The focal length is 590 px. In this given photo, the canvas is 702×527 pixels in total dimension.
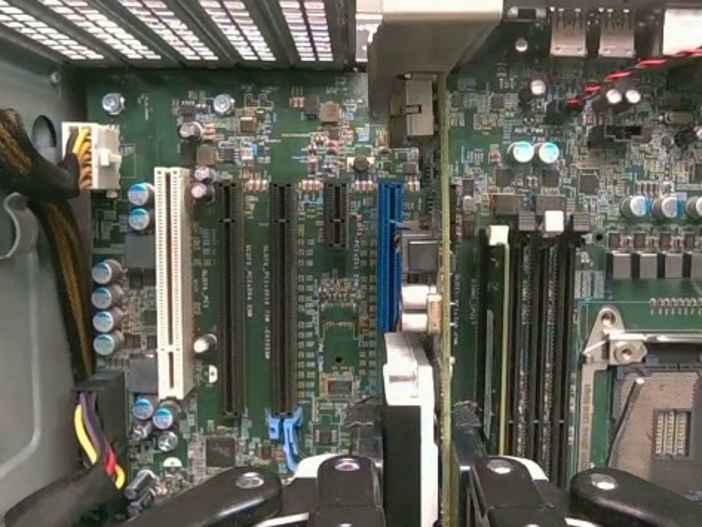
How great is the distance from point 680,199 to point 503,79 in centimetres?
8.5

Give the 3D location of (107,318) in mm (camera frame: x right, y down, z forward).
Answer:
(-92, 21, 225)

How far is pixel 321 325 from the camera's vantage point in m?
0.232

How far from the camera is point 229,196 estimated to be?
8.66 inches

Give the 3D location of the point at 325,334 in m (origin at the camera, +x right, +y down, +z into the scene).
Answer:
(-0.010, 0.028, 0.232)

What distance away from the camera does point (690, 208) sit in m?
0.221

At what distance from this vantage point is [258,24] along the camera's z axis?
6.53 inches

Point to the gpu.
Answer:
(411, 447)

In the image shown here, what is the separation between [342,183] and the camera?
0.217 metres

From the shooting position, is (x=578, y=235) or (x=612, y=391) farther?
(x=612, y=391)

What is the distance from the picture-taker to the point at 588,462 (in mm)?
234

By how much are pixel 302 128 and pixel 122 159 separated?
0.070 m

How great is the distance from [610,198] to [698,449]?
11.0 centimetres

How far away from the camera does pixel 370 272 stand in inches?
9.04

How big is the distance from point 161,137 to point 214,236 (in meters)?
0.043

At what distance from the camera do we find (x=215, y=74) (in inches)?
8.77

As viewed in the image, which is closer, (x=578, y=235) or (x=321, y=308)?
(x=578, y=235)
